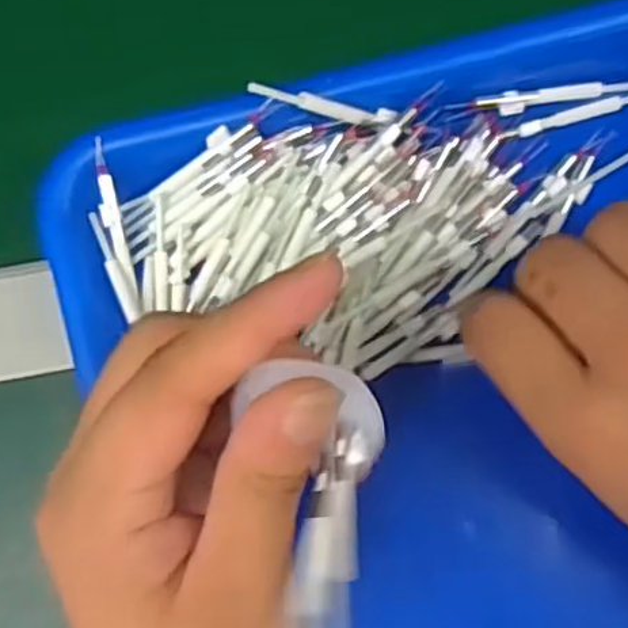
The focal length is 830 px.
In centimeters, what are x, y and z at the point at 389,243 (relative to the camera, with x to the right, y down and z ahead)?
(2.7, -2.4, 30.0)

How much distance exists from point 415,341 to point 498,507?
0.074 m

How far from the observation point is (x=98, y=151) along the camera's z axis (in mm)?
296

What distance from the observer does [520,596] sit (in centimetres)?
30.6

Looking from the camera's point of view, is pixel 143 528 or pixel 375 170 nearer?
pixel 143 528

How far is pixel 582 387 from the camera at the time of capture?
23.0 cm

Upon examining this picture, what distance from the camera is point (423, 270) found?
0.993 ft

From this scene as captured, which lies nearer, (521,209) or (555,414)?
(555,414)

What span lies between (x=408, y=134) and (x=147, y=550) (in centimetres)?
17.7

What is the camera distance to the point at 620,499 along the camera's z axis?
9.22 inches

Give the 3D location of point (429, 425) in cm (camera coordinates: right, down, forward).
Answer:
(4.4, 4.2, 31.2)

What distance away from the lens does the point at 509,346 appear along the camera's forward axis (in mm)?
248

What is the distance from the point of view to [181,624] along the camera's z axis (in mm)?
195

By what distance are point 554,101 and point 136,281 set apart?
0.539 feet

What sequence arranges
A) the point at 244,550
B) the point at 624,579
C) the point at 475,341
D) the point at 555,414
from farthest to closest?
the point at 624,579
the point at 475,341
the point at 555,414
the point at 244,550

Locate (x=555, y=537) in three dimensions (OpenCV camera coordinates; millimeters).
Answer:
(93, 85, 307)

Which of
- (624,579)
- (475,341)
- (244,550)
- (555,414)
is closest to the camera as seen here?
(244,550)

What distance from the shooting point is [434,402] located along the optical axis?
0.310m

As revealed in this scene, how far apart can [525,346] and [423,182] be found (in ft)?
0.279

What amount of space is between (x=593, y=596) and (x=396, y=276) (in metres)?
0.141

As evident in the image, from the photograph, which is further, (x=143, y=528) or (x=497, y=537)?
(x=497, y=537)

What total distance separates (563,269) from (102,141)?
0.527 feet

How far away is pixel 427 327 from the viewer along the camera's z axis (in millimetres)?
300
